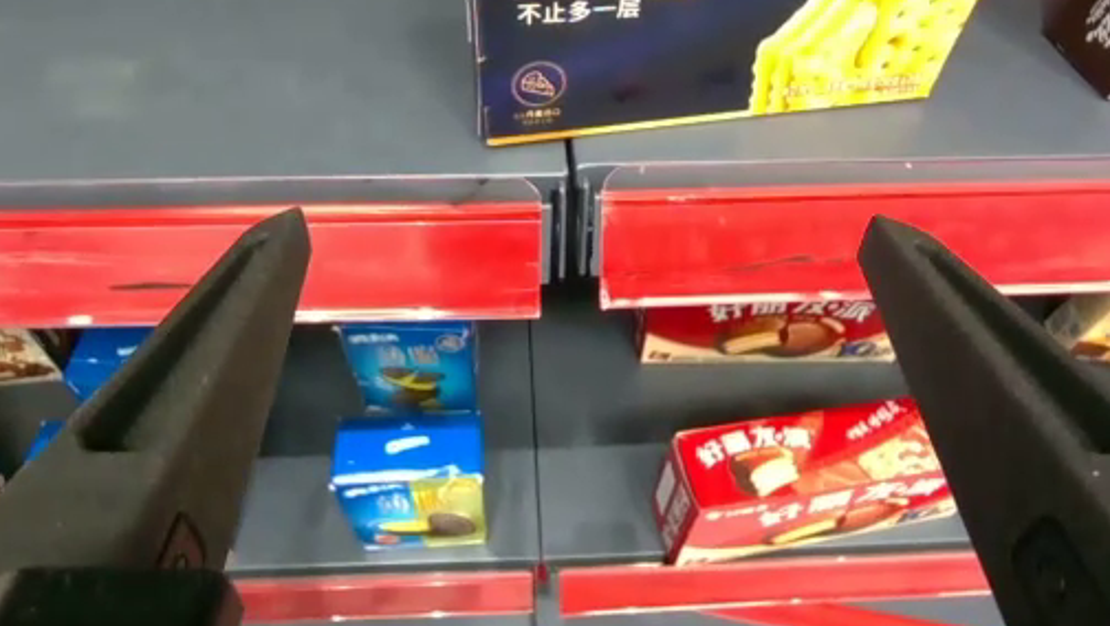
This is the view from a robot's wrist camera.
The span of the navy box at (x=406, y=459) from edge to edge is 3.7 inches.
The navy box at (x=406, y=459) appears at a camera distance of 18.2 inches.
